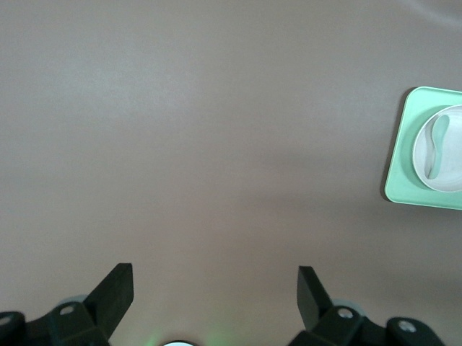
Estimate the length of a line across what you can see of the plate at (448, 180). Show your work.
Actual span ≈ 17.9 cm
Edge pixels: (437, 112), (437, 190)
Span in the image = 190 − 112 = 78 px
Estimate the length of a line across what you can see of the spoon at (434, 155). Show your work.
Actual span ≈ 14.5 cm
Edge pixels: (430, 179), (442, 114)
Span in the image = √((442 − 430)² + (179 − 114)²) = 66 px
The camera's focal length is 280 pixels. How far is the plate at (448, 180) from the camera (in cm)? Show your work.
Depth = focal length × actual span / span in the image = 280 × 17.9 / 78 = 64.3 cm
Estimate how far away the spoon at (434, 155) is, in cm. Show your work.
Depth = focal length × actual span / span in the image = 280 × 14.5 / 66 = 61.5 cm
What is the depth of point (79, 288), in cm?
66.8
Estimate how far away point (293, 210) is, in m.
0.657
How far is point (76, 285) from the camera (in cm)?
66.6
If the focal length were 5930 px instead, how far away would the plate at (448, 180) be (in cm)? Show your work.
Depth = focal length × actual span / span in the image = 5930 × 17.9 / 78 = 1360.9 cm
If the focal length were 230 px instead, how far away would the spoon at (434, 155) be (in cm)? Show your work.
Depth = focal length × actual span / span in the image = 230 × 14.5 / 66 = 50.5 cm
